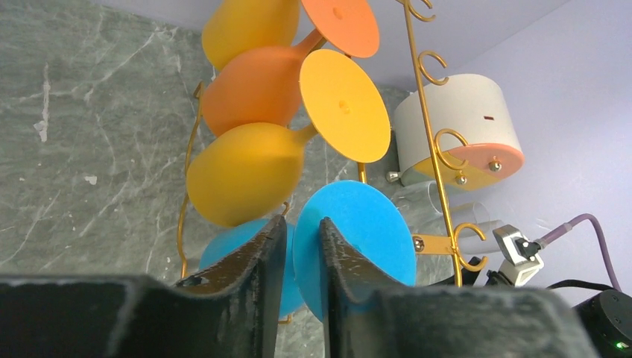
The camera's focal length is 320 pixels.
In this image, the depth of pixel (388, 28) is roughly 66.2cm.
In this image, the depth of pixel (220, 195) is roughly 25.6cm.
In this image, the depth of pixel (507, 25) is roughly 73.0cm.
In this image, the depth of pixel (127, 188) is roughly 41.1cm.
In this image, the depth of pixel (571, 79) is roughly 68.5cm.
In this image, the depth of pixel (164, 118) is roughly 46.9cm.
